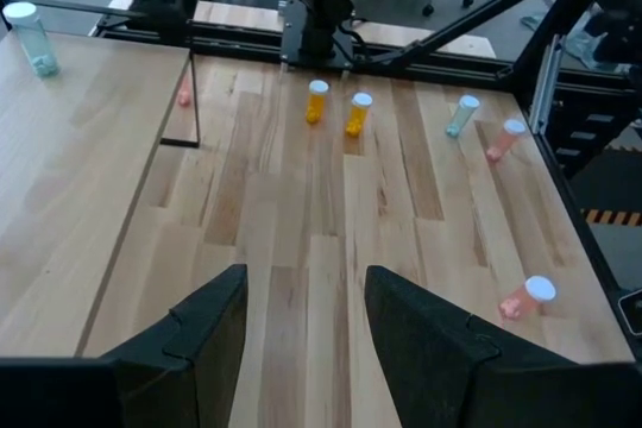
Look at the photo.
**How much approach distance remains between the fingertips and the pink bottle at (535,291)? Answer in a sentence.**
Moving straight along its axis, the tool tip reaches the level of the pink bottle at (535,291) after 0.245 m.

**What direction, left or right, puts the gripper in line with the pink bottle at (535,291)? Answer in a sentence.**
Aligning the TCP with the pink bottle at (535,291) requires a shift to the right.

